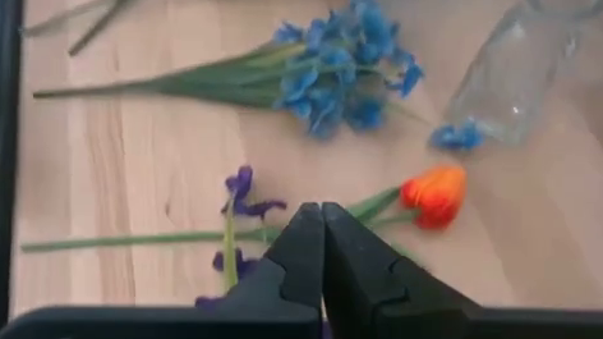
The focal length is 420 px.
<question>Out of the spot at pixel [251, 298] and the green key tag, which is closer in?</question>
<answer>not visible</answer>
<question>Where in the image can you see the orange bud?</question>
<answer>[433, 195]</answer>
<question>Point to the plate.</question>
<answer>can't see any plate</answer>
